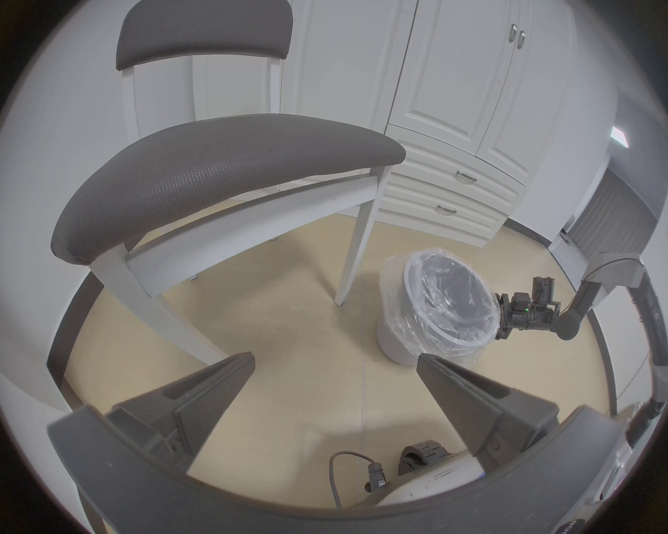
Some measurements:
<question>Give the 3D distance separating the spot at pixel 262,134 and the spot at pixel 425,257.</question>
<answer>Roughly 14.7 inches in a straight line.</answer>
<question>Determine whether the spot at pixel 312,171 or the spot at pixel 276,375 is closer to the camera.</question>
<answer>The spot at pixel 312,171, by the look of it.</answer>
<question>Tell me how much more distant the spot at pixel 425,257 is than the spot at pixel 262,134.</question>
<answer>Just about 9.3 inches.</answer>
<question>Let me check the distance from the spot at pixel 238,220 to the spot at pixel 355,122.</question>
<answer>It comes to 26.1 inches.</answer>
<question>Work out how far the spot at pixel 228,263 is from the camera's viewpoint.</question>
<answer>The spot at pixel 228,263 sits about 22.7 inches away.</answer>
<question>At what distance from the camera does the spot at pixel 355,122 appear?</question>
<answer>The depth is 21.5 inches.</answer>
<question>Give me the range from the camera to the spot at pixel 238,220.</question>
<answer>Around 5.5 inches.</answer>
